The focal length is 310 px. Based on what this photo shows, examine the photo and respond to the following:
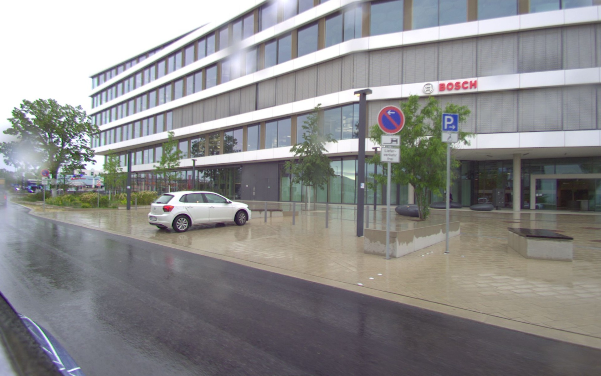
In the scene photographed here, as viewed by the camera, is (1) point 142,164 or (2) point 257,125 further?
(1) point 142,164

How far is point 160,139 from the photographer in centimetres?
4815

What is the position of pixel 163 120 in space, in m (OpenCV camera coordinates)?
(-20.51, -10.08, 48.58)

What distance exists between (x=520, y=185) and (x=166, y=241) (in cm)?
2681

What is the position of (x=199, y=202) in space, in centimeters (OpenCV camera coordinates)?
(-360, 58, 1169)

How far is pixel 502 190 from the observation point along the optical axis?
2939cm

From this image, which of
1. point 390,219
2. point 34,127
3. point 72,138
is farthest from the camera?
point 72,138

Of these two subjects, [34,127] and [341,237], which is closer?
[341,237]

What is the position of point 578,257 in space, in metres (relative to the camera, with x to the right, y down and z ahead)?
(5.82, 1.41, 6.42)

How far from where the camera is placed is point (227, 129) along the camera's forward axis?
126 feet

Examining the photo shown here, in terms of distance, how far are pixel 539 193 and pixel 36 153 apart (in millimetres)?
60805

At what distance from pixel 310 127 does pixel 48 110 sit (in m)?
40.0

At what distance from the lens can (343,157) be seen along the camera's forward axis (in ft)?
95.8

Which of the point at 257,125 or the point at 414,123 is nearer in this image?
the point at 414,123

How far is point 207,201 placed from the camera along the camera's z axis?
11714 mm

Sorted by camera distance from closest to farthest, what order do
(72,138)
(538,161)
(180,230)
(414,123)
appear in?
(414,123) < (180,230) < (538,161) < (72,138)

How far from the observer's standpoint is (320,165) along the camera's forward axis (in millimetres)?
20157

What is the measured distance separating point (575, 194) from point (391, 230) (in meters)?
43.7

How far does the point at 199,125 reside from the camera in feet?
138

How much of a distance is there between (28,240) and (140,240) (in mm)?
3854

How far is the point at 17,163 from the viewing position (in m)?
39.4

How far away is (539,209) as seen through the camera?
26473 mm

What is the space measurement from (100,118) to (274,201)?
51858 millimetres
